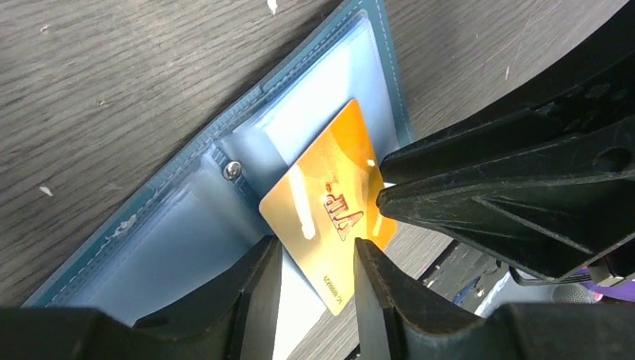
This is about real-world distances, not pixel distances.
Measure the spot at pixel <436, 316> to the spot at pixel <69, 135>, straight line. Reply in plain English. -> Around 0.092 meters.
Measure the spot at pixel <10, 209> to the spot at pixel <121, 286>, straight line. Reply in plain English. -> Around 0.033 meters.
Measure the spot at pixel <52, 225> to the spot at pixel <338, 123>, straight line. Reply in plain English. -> Around 0.089 meters.
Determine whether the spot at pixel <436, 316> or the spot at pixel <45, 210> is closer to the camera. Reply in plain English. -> The spot at pixel <436, 316>.
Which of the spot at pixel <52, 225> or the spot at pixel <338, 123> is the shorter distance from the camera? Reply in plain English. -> Pretty sure it's the spot at pixel <52, 225>.
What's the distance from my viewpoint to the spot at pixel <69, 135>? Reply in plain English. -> I'd estimate 0.098 meters.
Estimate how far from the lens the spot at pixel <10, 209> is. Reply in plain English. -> Somewhere near 0.095 meters.
